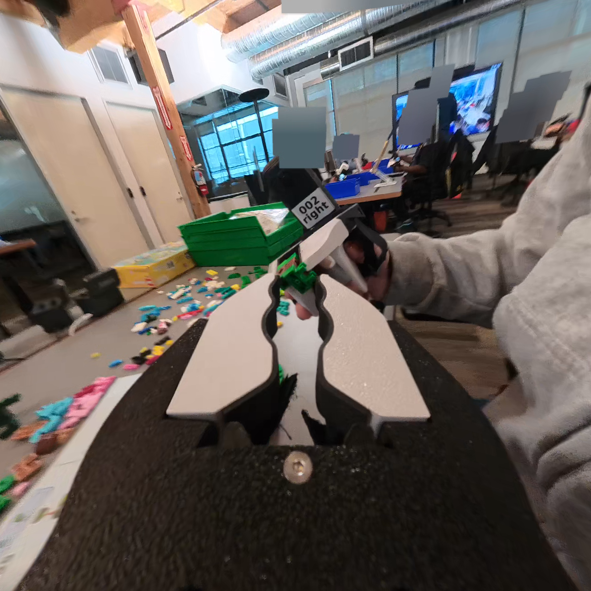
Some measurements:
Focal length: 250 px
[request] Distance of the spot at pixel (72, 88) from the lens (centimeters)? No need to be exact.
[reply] Somewhere near 330 centimeters.
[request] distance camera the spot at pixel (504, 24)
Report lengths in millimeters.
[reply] Roughly 4165 millimeters.
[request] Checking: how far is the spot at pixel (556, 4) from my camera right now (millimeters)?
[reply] It's 3882 millimeters away.
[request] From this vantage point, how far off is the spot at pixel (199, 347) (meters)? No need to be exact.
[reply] It's 0.08 meters away.
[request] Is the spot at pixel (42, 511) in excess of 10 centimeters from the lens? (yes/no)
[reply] yes
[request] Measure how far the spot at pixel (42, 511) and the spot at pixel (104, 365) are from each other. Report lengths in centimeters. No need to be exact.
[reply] It comes to 20 centimeters.
